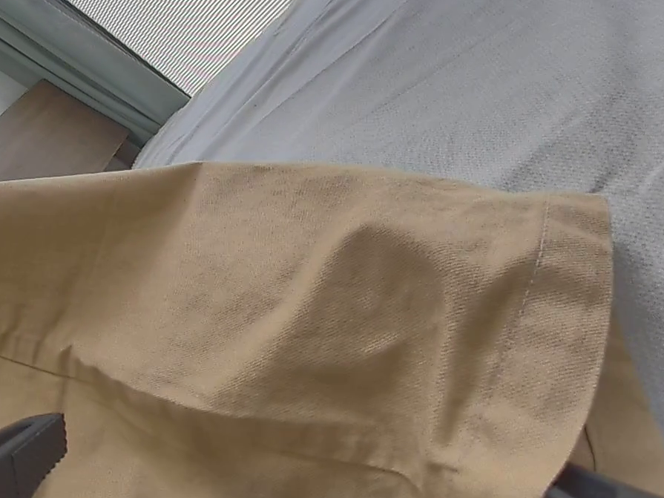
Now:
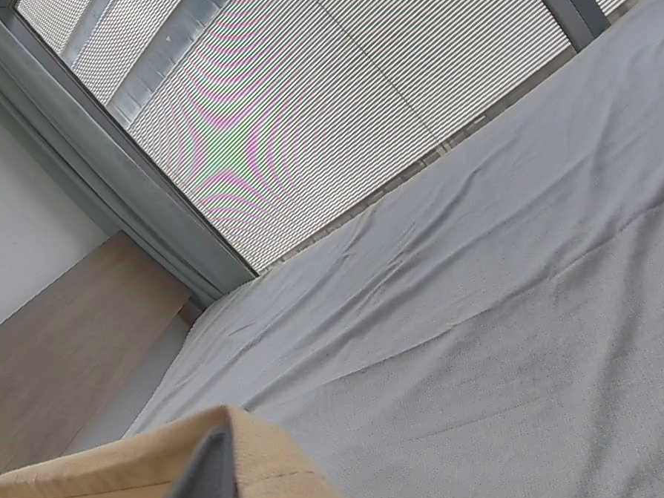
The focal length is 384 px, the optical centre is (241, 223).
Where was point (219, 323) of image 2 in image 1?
[158, 147]
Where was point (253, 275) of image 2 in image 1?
[189, 99]
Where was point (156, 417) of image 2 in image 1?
hidden
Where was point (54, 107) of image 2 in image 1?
out of view
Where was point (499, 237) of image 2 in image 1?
out of view
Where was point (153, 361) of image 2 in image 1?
hidden
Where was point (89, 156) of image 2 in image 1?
out of view
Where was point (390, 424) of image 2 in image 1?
[328, 121]
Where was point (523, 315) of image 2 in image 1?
out of view
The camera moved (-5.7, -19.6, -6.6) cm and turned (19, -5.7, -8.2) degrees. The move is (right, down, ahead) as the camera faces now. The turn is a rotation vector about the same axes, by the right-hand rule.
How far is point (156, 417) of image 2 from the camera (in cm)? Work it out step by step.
In image 1: hidden, so can't triangulate
Estimated depth ≈ 94.0 cm
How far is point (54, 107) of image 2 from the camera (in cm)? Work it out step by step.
In image 1: out of view, so can't triangulate
Estimated depth ≈ 133.8 cm
